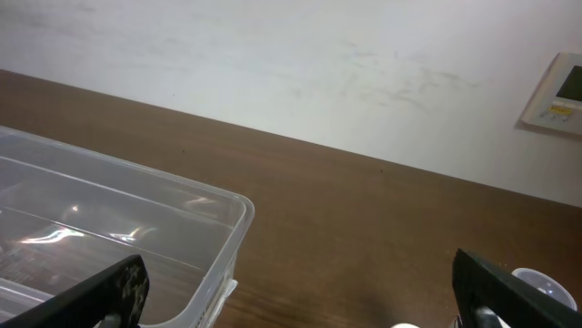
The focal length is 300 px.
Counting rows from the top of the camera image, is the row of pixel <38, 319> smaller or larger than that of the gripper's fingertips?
Larger.

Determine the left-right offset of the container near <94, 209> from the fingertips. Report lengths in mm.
198 millimeters left.

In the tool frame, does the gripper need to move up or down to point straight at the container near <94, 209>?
Down.

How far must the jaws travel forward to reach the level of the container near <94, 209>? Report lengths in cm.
17.7 centimeters.

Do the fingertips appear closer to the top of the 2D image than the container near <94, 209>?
No.

